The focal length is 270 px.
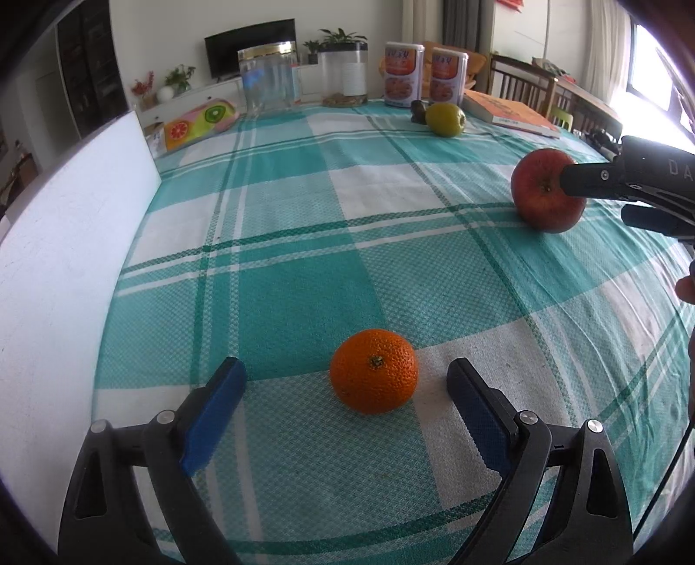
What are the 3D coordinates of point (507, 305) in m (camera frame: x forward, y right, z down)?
(0.132, 0.093, 0.010)

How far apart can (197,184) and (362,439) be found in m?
0.26

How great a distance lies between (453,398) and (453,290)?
62 mm

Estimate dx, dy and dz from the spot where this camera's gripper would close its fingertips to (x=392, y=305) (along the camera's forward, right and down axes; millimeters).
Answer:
(5, 25, -26)

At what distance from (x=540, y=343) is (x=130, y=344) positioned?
0.775 ft

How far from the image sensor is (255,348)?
0.12 meters

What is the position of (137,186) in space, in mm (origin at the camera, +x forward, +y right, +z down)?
(187, -199, -97)

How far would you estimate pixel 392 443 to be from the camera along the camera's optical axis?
3.72 inches

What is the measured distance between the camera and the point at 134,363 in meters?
0.11

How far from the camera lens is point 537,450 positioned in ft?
0.16

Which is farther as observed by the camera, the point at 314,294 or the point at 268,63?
the point at 268,63

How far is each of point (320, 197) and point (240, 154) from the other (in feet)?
0.48

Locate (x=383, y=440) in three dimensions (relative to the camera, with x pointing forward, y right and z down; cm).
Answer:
(9.5, 1.6, 6.2)

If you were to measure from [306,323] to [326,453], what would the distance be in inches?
2.46

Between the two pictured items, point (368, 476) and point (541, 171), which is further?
point (541, 171)

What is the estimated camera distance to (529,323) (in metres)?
0.12

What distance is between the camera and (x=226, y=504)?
0.08 metres

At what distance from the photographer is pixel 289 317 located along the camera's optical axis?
0.435 feet

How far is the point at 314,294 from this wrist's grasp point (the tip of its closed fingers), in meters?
0.04

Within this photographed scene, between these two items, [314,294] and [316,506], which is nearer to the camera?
[316,506]

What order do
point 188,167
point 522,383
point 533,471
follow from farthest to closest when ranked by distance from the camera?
point 188,167 → point 522,383 → point 533,471

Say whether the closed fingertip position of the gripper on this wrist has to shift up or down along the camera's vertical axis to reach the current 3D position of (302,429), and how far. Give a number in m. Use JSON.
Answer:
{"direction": "down", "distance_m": 0.024}

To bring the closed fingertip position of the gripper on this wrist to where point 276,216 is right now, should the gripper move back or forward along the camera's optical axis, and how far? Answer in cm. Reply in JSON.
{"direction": "forward", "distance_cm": 5.3}

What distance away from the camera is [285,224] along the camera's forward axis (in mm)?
177

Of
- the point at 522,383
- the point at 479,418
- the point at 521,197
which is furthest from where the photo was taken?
the point at 521,197

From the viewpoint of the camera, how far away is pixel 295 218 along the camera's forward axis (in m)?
0.18

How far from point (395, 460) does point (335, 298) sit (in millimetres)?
84
